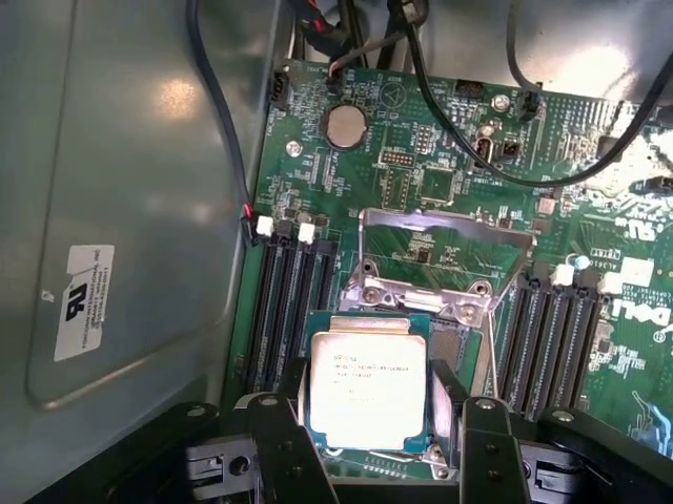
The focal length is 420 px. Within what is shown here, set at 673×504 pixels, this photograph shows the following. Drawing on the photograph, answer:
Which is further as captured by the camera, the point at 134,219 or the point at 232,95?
the point at 232,95

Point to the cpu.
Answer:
(368,379)

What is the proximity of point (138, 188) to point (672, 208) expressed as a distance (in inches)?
8.70

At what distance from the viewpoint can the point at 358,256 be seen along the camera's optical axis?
0.680 ft

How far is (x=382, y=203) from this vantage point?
0.672ft

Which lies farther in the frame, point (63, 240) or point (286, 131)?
point (286, 131)

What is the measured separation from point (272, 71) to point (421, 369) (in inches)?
6.15

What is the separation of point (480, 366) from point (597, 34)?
173mm

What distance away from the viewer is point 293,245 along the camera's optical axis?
20.3cm

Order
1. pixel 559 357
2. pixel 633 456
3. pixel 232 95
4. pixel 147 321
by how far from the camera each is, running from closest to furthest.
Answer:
pixel 633 456 → pixel 147 321 → pixel 232 95 → pixel 559 357

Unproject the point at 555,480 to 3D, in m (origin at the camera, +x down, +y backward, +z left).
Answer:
(0.052, -0.094, -0.051)

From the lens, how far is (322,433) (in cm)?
13.9

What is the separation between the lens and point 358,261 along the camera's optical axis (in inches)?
8.14

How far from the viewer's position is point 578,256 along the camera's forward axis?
19.0cm

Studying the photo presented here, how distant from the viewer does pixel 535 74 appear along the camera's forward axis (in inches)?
8.05

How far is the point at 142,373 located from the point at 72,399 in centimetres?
3.5

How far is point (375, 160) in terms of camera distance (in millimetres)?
204

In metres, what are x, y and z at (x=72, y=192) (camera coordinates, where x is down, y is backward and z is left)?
(-0.015, -0.099, 0.063)
